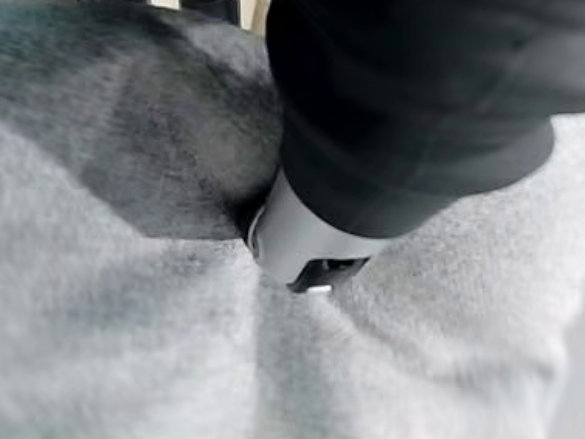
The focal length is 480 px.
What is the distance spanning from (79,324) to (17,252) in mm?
20

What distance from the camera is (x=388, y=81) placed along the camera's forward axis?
6.0cm

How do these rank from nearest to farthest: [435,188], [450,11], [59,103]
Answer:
[450,11] → [435,188] → [59,103]

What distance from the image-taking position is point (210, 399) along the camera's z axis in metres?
0.108

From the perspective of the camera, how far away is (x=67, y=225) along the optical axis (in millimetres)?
103

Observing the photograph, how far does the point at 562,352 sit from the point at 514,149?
0.288 feet

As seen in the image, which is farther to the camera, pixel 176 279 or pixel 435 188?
pixel 176 279

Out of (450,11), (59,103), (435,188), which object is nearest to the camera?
(450,11)

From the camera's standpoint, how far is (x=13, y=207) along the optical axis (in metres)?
0.100

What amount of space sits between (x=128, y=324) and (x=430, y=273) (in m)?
0.075

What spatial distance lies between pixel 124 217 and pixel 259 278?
3.5 cm

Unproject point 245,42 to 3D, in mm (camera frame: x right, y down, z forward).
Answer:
(-12, -44, 117)

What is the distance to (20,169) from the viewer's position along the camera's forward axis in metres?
0.103

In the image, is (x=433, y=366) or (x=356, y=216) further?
(x=433, y=366)

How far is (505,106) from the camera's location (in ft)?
0.195

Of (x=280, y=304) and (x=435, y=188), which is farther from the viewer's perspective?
(x=280, y=304)

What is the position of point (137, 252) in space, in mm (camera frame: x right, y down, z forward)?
(-35, 7, 108)

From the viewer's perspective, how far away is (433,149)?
0.225 ft

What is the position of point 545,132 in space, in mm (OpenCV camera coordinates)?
(36, -13, 73)

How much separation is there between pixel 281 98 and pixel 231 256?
5.0 centimetres

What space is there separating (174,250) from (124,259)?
0.011 m

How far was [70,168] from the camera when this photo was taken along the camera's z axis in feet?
0.348

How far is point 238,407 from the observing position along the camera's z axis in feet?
0.368
